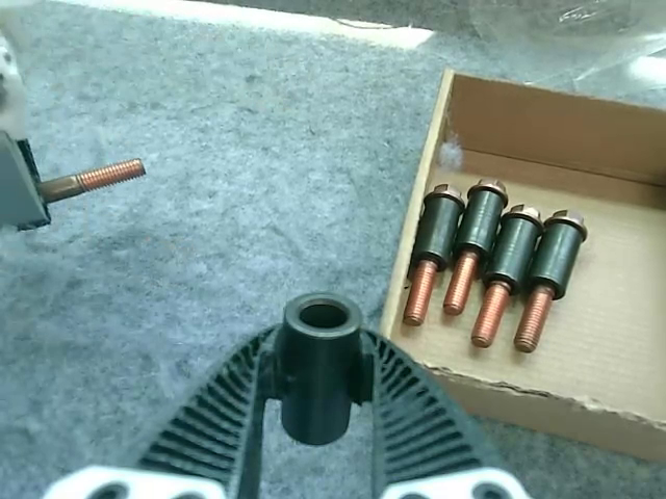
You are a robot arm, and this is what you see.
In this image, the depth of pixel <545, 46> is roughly 33 centimetres.
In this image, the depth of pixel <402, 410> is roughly 9 centimetres.
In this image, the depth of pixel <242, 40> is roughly 33 centimetres.
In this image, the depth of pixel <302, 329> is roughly 11 centimetres.
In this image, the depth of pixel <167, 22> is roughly 34 centimetres.
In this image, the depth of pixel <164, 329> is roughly 21 centimetres.
